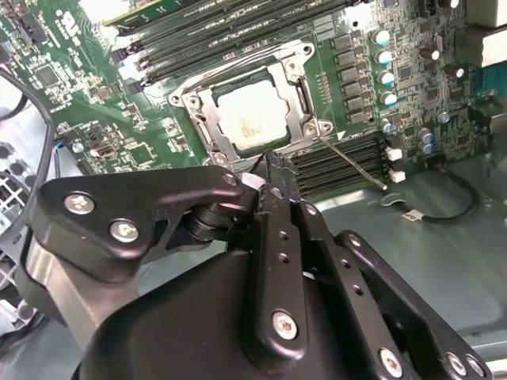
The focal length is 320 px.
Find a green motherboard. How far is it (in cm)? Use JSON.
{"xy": [141, 82], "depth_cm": 19.8}
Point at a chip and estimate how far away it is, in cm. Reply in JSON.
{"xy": [44, 74], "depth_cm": 20.9}
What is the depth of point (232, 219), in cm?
11.2
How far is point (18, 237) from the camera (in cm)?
24.6
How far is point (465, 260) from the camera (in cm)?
18.2
